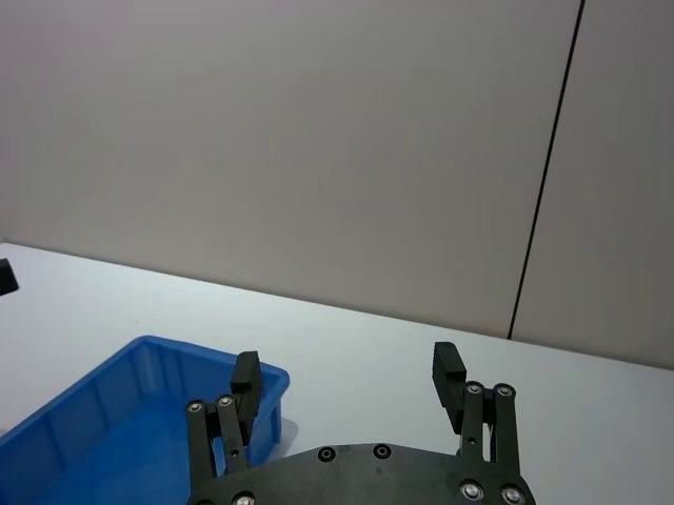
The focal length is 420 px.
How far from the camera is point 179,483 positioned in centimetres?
36.5

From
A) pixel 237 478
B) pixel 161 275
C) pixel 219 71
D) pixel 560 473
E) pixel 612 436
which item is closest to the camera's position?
pixel 237 478

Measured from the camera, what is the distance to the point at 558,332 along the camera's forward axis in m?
0.557

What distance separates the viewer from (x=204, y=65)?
57.3 centimetres

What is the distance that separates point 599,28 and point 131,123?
63.2 cm

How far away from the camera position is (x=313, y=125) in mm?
556

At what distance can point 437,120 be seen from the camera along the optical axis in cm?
50.3

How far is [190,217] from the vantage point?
2.234 ft

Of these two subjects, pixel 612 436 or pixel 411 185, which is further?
pixel 411 185

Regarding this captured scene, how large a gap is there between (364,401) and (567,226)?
32.0 cm

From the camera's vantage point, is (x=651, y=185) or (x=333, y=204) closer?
(x=651, y=185)

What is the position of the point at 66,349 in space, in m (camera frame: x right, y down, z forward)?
(-0.349, 0.126, 0.535)

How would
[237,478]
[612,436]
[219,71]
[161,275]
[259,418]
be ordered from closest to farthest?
[237,478], [259,418], [612,436], [219,71], [161,275]

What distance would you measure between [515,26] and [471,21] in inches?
1.84

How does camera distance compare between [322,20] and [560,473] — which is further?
[322,20]

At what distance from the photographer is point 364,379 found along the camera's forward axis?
497mm

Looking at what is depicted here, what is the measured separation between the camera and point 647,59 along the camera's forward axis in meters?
0.411

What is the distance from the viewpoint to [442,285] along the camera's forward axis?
58.5 centimetres

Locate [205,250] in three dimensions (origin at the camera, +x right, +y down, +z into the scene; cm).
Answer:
(-21.8, -0.3, 69.7)

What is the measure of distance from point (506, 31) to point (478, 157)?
0.451 feet

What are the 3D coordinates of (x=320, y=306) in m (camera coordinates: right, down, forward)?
(-0.023, 0.083, 0.642)

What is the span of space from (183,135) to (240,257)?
207mm

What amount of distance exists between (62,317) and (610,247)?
29.13 inches
